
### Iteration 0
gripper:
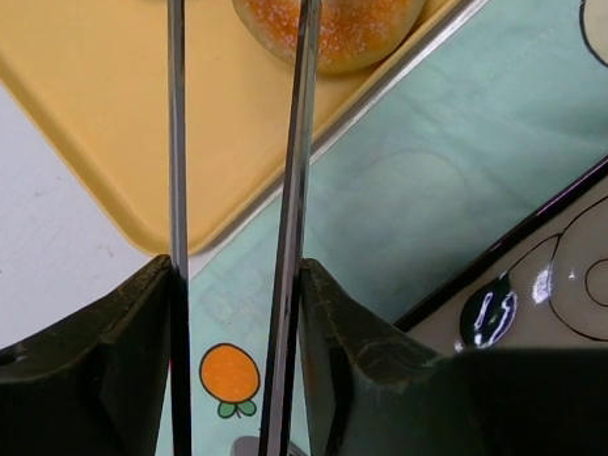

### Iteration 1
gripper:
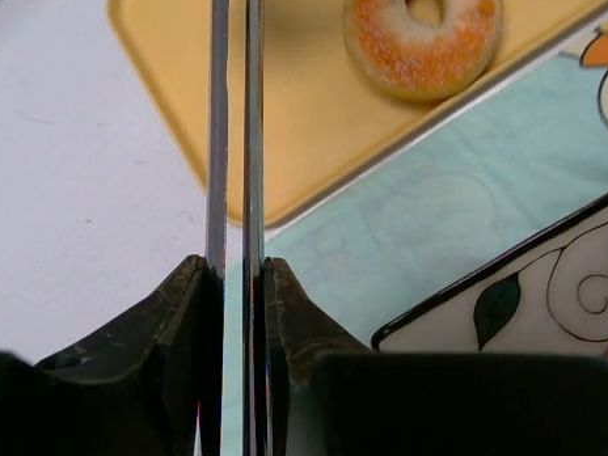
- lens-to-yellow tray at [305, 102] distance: 32.8 cm.
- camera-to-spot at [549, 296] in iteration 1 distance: 27.9 cm.
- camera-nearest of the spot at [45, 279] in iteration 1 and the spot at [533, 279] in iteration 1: The spot at [533, 279] in iteration 1.
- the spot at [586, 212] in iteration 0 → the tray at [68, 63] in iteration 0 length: 26.1 cm.
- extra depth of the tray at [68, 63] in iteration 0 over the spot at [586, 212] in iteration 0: 6.3 cm.
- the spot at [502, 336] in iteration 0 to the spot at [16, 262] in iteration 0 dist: 27.2 cm.
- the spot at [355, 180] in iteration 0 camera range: 24.2 cm.
